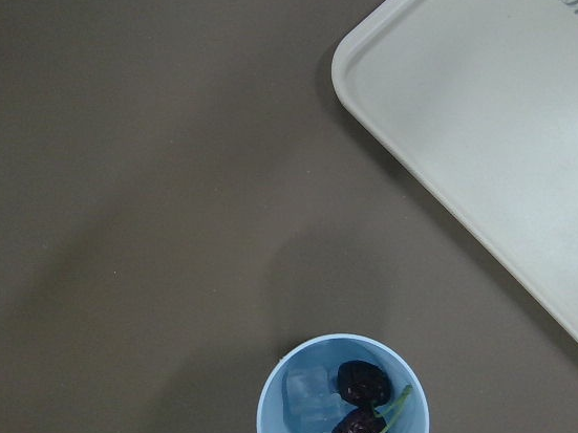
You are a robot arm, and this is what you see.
point (508, 381) observed depth (mm) = 298
range to point (415, 126) (mm) = 319
point (65, 167) range from camera (mm) = 316
point (420, 283) distance from lens (mm) = 306
